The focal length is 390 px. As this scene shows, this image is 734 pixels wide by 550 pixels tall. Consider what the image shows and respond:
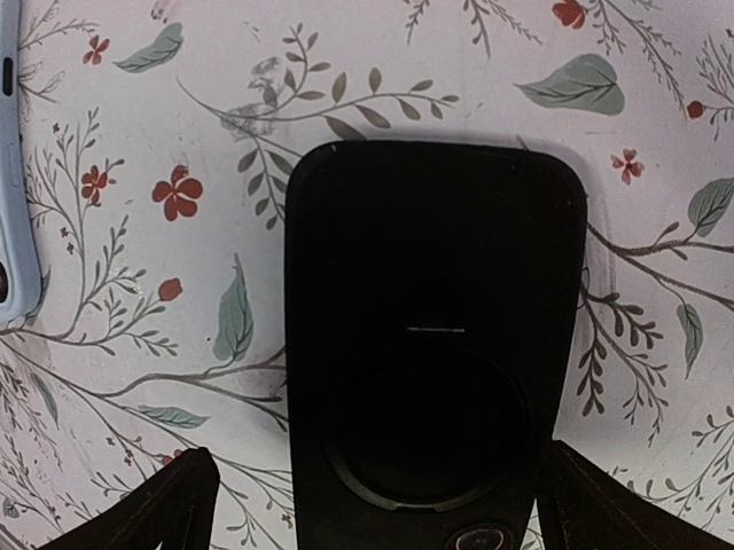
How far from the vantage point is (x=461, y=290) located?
0.311 ft

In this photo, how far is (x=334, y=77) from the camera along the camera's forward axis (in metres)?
0.10

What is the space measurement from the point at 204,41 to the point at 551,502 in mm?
164

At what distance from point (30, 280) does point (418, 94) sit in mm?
148

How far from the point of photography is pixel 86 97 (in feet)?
0.33

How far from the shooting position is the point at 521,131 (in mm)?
95

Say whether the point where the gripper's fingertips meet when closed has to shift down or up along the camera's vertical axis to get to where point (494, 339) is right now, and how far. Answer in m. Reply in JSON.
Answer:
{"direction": "up", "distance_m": 0.035}

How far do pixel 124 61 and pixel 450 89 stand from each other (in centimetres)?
10.5

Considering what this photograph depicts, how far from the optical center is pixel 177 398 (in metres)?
0.12

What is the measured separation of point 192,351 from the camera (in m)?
0.11

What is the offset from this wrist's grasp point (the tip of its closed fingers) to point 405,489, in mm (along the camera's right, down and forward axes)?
(10, 12, 11)

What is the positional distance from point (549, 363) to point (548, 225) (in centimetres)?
3.7

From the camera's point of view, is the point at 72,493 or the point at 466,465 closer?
the point at 466,465

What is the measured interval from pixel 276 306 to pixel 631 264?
0.10 meters

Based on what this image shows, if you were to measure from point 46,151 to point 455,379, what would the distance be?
16.0cm

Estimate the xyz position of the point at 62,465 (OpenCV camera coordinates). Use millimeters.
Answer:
(-143, 90, 127)

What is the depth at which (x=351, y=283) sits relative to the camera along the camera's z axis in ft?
0.32

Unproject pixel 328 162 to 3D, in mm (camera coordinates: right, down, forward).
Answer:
(-10, -27, 92)

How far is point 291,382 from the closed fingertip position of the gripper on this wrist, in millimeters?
33

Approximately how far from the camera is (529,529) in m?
0.11

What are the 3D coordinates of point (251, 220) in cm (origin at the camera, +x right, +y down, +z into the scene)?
(-3.2, -1.4, 10.4)

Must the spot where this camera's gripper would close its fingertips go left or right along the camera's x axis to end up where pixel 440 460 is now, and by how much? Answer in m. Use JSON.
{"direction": "right", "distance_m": 0.019}

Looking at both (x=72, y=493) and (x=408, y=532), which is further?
(x=72, y=493)

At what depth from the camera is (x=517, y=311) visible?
95 mm
